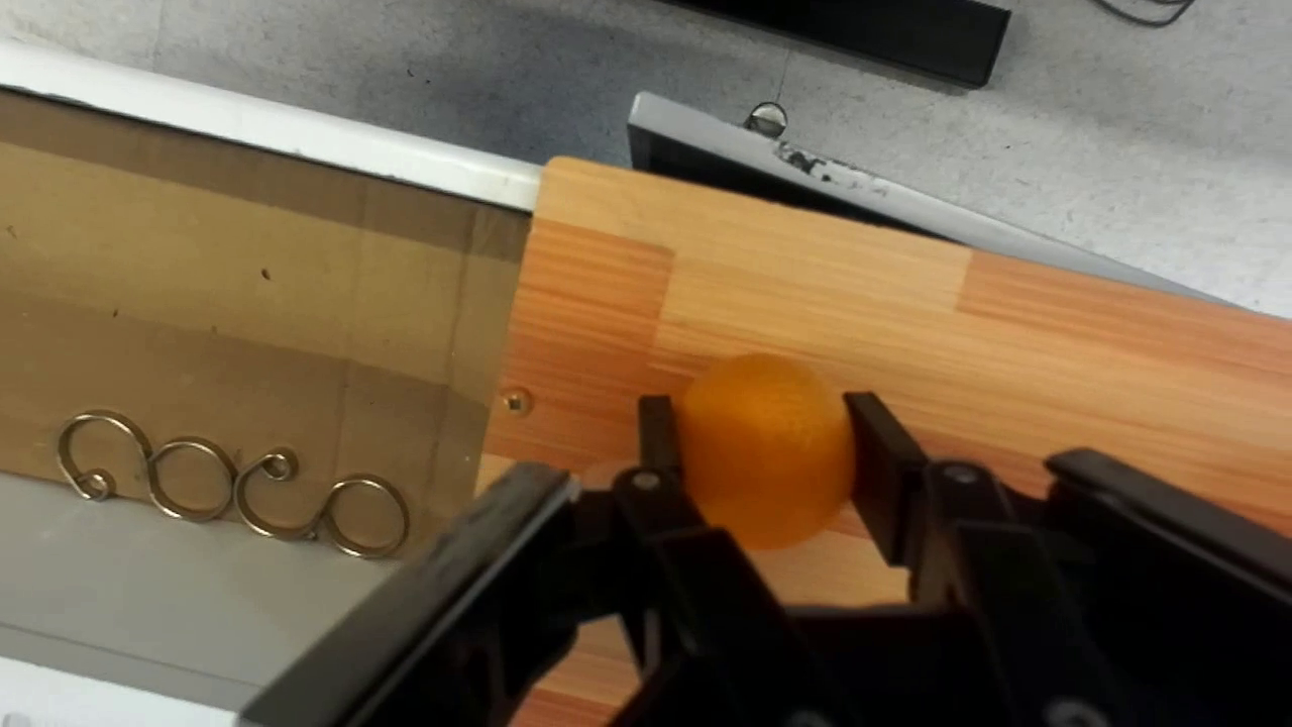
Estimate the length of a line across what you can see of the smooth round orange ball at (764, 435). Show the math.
Actual size ≈ 4.2 cm
Edge pixels: (752, 353), (782, 547)
Size in pixels = √((782 - 752)² + (547 - 353)²) = 196 px
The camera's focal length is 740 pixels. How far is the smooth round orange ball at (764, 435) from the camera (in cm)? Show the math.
Distance from the camera = focal length × actual size / size in pixels = 740 × 4.2 / 196 = 15.9 cm
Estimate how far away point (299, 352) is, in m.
0.292
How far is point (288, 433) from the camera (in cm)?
30.3
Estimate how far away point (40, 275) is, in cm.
28.8
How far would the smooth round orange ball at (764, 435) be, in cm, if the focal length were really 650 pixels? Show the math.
Distance from the camera = focal length × actual size / size in pixels = 650 × 4.2 / 196 = 13.9 cm
